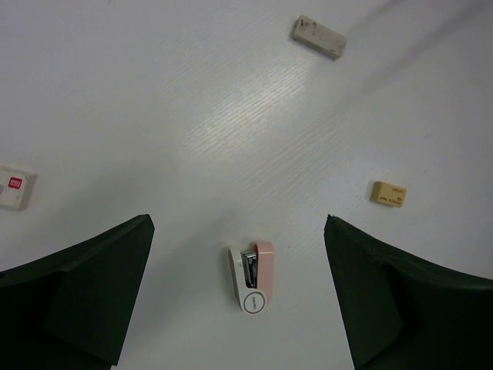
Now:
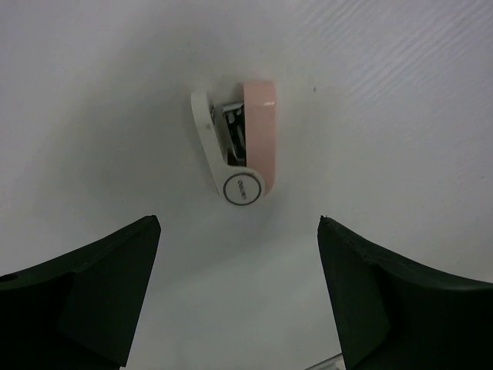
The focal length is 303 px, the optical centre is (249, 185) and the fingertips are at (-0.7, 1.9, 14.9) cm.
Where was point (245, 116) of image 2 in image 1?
[258, 259]
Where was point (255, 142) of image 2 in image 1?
[262, 274]
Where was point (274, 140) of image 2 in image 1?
[272, 273]
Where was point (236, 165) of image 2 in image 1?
[251, 287]
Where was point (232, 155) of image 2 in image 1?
[248, 282]
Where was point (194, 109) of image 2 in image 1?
[234, 255]
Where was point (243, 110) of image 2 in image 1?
[257, 256]
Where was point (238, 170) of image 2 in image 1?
[252, 290]
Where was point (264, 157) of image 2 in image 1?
[266, 283]
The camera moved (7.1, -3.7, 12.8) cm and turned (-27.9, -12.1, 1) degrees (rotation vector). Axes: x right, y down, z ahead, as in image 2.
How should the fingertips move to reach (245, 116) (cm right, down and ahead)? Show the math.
In image 1: (258, 259)
Lens distortion: small
With the camera's turn undone = (258, 259) rotated by (27.9, 12.1, -1) degrees = (325, 107)
Shift in x = 325 − 245 = 80 px
Pixels from centre = 325 − 249 = 76 px
Depth = (focal length × move right − pixels from centre × move ahead) ÷ shift = (303 × 7.1 − 76 × 12.8) ÷ 80 = (2151.3 − 972.8) ÷ 80 = 1178.5 ÷ 80 = 14.7 cm
Right of the camera = (x − centre x) × depth ÷ focal length = (245 − 249) × 14.7 ÷ 303 = -0.2 cm
Down from the camera = (y − centre y) × depth ÷ focal length = (116 − 185) × 14.7 ÷ 303 = -3.3 cm
Offset = (right, down, depth) − fingertips = (-0.2, -3.3, 14.7) − (-0.7, 1.9, 14.9) = (0.5, -5.2, -0.2) cm
Would closing now pinch that exact spot? no
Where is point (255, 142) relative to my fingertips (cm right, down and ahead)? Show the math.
In image 1: (262, 274)
Lens distortion: small
With the camera's turn undone = (262, 274) rotated by (27.9, 12.1, -1) degrees = (328, 122)
Shift in x = 328 − 255 = 73 px
Pixels from centre = 328 − 249 = 79 px
Depth = (focal length × move right − pixels from centre × move ahead) ÷ shift = (303 × 7.1 − 79 × 12.8) ÷ 73 = (2151.3 − 1011.2) ÷ 73 = 1140.1 ÷ 73 = 15.6 cm
Right of the camera = (x − centre x) × depth ÷ focal length = (255 − 249) × 15.6 ÷ 303 = 0.3 cm
Down from the camera = (y − centre y) × depth ÷ focal length = (142 − 185) × 15.6 ÷ 303 = -2.2 cm
Offset = (right, down, depth) − fingertips = (0.3, -2.2, 15.6) − (-0.7, 1.9, 14.9) = (1.0, -4.1, 0.7) cm
Would closing now pinch that exact spot? no
